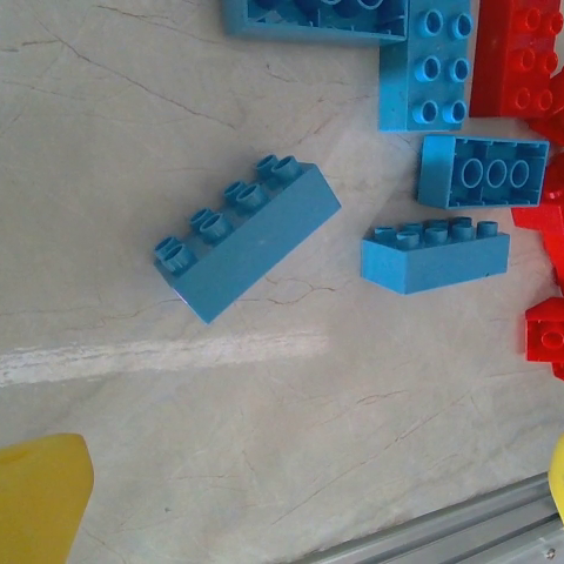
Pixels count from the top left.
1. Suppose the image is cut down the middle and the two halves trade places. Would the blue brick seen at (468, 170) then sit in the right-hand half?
no
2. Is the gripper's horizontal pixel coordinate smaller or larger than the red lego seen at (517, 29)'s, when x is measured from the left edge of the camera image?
smaller
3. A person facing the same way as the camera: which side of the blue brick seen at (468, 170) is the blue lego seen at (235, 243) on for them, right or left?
left
